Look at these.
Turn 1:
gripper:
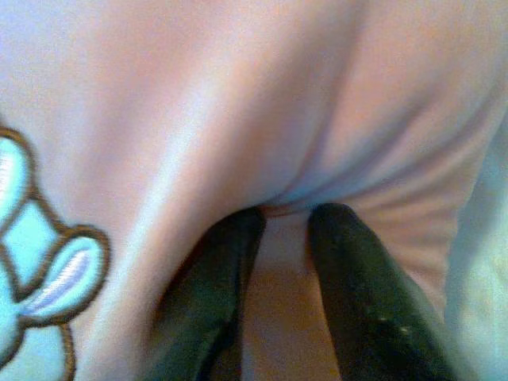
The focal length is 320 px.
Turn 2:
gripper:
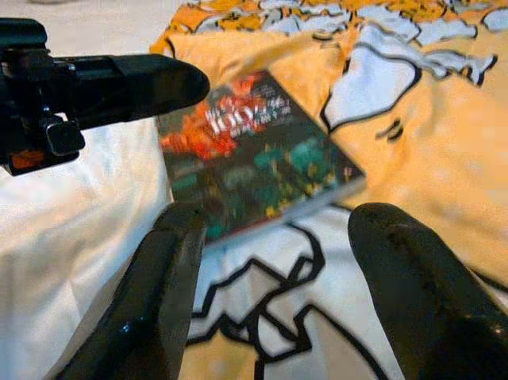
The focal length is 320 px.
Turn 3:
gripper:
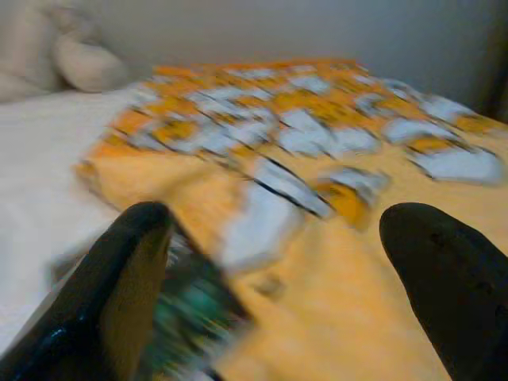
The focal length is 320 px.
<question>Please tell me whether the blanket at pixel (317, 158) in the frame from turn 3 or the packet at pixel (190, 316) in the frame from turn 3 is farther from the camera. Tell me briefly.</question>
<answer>The blanket is the more distant one.</answer>
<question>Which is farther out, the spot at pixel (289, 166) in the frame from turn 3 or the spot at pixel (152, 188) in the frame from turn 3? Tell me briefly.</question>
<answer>The spot at pixel (289, 166) in the frame from turn 3, by depth.</answer>
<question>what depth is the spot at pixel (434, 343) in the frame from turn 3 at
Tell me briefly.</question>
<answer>Maybe 3.2 in.</answer>
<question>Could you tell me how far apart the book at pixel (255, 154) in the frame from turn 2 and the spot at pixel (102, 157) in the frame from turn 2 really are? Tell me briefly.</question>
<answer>I'd say 6.2 in.</answer>
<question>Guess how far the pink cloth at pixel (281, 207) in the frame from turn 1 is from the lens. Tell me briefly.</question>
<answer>I'd estimate 3.7 in.</answer>
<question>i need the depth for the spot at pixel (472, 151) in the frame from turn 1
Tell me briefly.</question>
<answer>That's 3.9 in.</answer>
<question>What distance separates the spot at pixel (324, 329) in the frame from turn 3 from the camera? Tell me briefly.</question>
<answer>It's roughly 8.7 in from the lens.</answer>
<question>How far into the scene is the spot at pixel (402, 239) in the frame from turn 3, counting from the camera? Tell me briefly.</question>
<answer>It's 3.6 in away.</answer>
